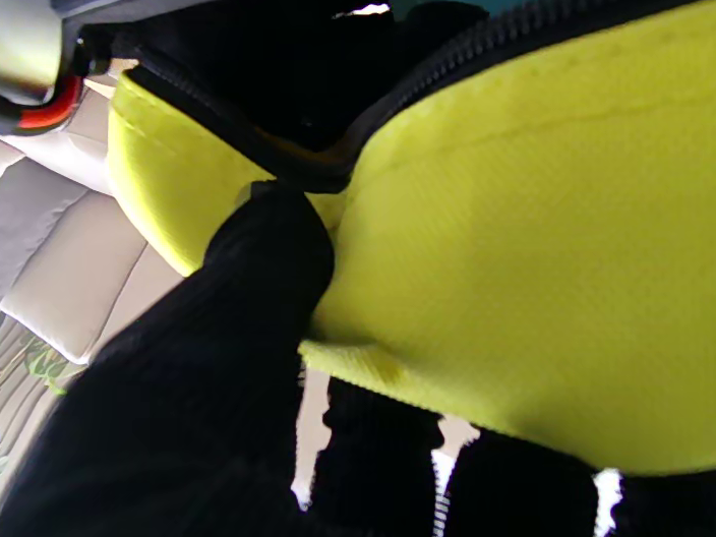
What depth would a depth sensor at the camera report for the spot at pixel x=27, y=211? Tell me briefly. Answer: The distance between the lens and the spot at pixel x=27, y=211 is 79.1 cm.
Estimate how far from the lens the spot at pixel x=506, y=185 is. Tell me briefly. Answer: In this image, the depth of the spot at pixel x=506, y=185 is roughly 7.7 cm.
Compute the depth of the spot at pixel x=411, y=320 in camera coordinates. Tell me briefly. Answer: The spot at pixel x=411, y=320 appears at a camera distance of 8.9 cm.
From the camera, how far is the spot at pixel x=61, y=215? Tell me briefly. Answer: The distance from the camera to the spot at pixel x=61, y=215 is 77.0 cm.
i need the depth for the spot at pixel x=690, y=354
Tell me briefly. Answer: The range from the camera to the spot at pixel x=690, y=354 is 7.3 cm.
Does the spot at pixel x=619, y=430 lie beyond 16 cm of the camera? Answer: No
